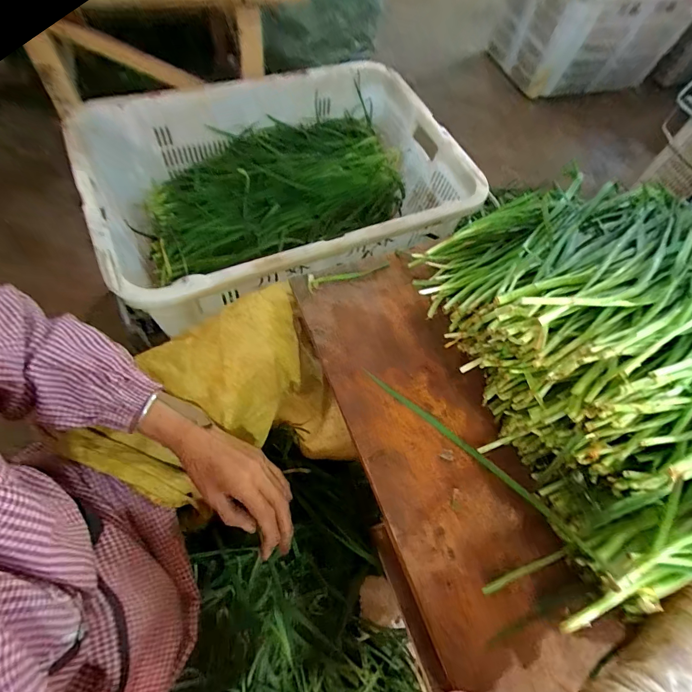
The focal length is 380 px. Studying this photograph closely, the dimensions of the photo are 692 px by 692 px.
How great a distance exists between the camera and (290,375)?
504 mm

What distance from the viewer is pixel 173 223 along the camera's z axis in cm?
86.5

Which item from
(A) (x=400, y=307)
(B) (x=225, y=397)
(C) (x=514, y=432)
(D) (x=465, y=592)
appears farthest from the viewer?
(A) (x=400, y=307)

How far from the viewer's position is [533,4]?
1248 mm

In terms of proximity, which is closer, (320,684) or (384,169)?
(320,684)

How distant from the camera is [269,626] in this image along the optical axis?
1.786 feet

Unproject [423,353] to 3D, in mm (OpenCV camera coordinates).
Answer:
(91, 9, 450)

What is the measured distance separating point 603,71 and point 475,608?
1940 millimetres

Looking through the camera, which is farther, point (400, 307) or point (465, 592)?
point (400, 307)

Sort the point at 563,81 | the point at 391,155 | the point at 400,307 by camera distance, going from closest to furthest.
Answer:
the point at 400,307 < the point at 391,155 < the point at 563,81

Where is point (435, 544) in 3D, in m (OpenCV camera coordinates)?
(0.082, 0.182, 0.352)

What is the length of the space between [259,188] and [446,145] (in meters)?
0.420

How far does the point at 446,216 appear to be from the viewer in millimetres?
707

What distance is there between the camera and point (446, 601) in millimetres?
335

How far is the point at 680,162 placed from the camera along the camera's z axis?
3.376 ft

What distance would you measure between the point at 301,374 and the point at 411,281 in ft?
0.618

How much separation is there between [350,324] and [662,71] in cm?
192.3

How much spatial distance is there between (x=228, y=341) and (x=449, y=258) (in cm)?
29.6

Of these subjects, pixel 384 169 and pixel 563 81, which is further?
pixel 563 81

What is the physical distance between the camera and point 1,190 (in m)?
0.992

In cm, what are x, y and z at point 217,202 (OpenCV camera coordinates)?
(-28.4, -31.6, 84.6)

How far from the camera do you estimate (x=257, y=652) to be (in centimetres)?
51.9

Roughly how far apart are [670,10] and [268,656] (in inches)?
82.03
